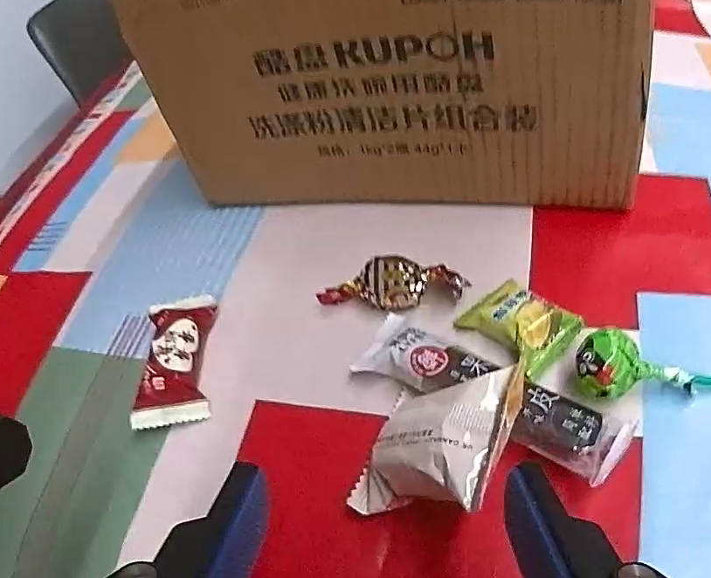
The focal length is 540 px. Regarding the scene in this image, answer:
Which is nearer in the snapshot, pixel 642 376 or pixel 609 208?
pixel 642 376

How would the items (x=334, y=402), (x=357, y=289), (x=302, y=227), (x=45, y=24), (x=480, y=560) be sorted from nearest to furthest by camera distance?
1. (x=480, y=560)
2. (x=334, y=402)
3. (x=357, y=289)
4. (x=302, y=227)
5. (x=45, y=24)

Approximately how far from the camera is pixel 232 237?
0.932 ft

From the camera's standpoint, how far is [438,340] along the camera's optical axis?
0.195 m

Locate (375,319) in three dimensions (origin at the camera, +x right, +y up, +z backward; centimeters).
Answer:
(0.8, -1.3, -22.4)

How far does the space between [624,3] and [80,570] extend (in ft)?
0.973

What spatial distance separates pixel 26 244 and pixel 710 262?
43.0 cm

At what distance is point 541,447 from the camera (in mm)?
158

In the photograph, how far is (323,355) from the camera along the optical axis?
21.8 cm

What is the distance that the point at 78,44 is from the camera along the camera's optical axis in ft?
2.437

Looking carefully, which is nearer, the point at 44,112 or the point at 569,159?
the point at 569,159

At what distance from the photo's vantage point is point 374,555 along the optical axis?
15.9 centimetres

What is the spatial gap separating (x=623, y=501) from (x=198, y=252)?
235 mm

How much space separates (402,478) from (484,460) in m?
0.029

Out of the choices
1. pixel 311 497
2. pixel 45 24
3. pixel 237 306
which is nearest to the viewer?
pixel 311 497

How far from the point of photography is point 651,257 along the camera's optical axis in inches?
8.24

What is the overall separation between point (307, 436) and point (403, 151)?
13.0 cm

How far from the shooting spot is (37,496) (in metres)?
0.205

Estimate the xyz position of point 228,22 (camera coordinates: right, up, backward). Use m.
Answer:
(-0.054, 0.112, -0.203)

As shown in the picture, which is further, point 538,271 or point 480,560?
point 538,271

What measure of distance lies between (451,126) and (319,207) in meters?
0.090

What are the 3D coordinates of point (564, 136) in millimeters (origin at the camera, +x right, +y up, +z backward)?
(86, 65, -206)

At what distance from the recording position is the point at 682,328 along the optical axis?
7.21 inches
